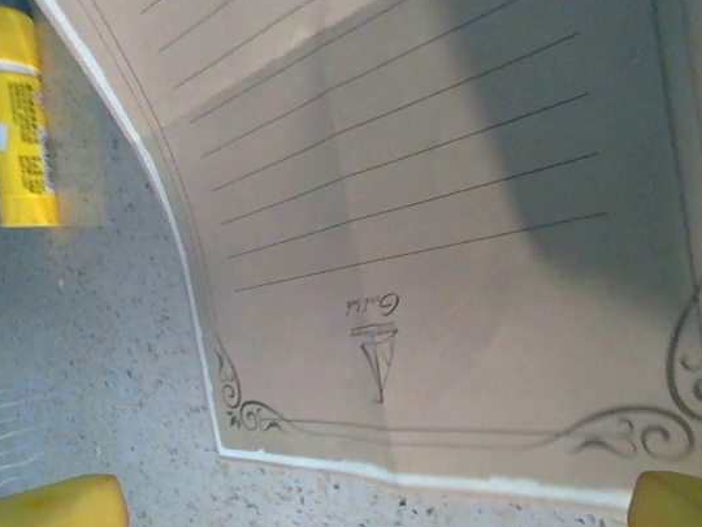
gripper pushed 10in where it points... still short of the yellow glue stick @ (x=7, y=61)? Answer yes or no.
no
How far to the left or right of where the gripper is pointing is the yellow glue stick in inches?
left: 6.7
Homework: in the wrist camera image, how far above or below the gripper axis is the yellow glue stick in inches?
up: 2.9
